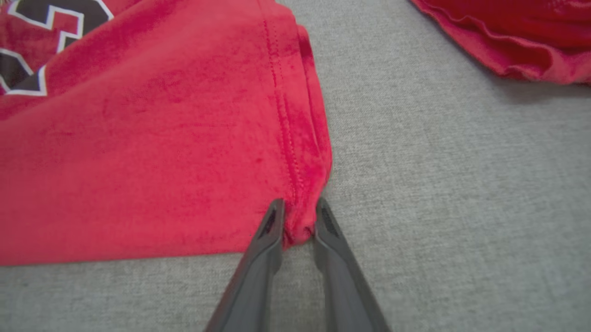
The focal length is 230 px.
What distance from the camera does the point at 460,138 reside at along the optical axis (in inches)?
4.14

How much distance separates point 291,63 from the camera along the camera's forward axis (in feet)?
0.38

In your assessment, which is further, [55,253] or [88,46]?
[88,46]

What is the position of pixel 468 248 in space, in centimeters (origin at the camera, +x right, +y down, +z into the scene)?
(6.6, 3.2, 8.4)

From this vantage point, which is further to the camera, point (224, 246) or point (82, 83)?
point (82, 83)

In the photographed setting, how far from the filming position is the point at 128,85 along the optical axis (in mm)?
111

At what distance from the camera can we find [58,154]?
10.3cm

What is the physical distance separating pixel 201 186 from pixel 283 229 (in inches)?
1.62

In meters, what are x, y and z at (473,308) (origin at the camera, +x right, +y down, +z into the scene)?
(0.061, 0.049, 0.075)

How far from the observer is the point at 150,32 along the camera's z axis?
129mm

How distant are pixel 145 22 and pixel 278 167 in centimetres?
12.1

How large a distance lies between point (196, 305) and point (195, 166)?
54mm

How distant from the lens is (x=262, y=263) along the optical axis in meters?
0.07

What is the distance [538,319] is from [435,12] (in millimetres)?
172

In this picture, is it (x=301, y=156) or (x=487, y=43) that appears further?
(x=487, y=43)

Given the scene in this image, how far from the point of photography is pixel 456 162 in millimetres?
100

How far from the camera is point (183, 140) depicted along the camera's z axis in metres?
0.10

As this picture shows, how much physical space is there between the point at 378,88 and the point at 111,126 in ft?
0.45

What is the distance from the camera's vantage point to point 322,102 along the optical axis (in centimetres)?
11.2

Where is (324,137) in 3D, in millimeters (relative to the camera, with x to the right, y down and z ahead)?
(14, -13, 104)

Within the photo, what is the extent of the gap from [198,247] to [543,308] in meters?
0.12
